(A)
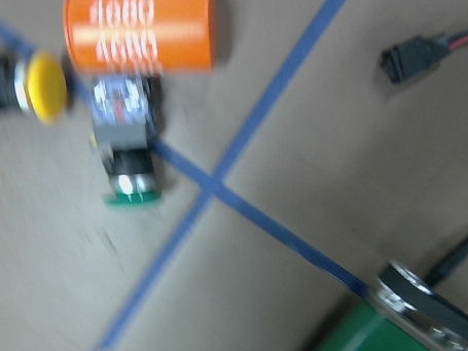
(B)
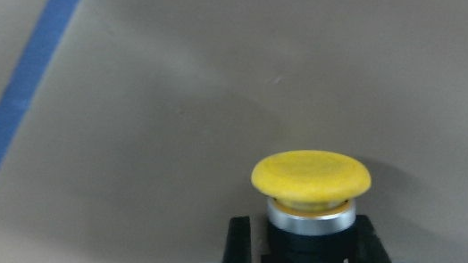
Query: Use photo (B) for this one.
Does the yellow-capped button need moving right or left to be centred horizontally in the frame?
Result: left
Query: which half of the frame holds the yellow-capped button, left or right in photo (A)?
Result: left
